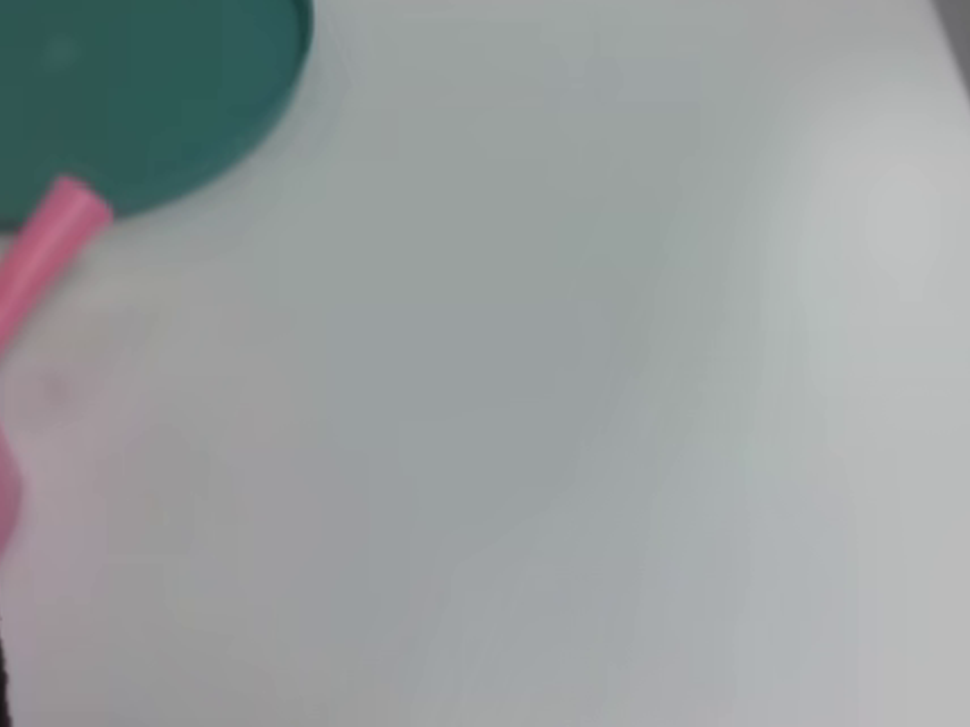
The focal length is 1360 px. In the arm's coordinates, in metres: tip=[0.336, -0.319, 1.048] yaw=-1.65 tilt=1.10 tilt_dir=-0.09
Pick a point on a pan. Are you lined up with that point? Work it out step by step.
Pan: at (19, 277)
Going straight down, the gripper lands: below the picture
Offset right in the picture ≈ -0.177 m
Offset up in the picture ≈ 0.258 m
Picture right, in the arm's axes = (cos(yaw), sin(yaw)) = (cos(-1.65), sin(-1.65)) = (-0.079, -0.997)
Picture up, in the arm's axes = (-sin(yaw), cos(yaw)) = (0.997, -0.079)
Move = offset right × picture right + offset up × picture up = -0.177 × (-0.079, -0.997) + 0.258 × (0.997, -0.079) = (0.271, 0.156) m
New position = tip + move = (0.336, -0.319) + (0.271, 0.156) = (0.607, -0.163) m
Distance to move = √(0.271² + 0.156²) = 0.313 m
Lined up (within 0.02 m)? 0.313 ≥ 0.02, so no
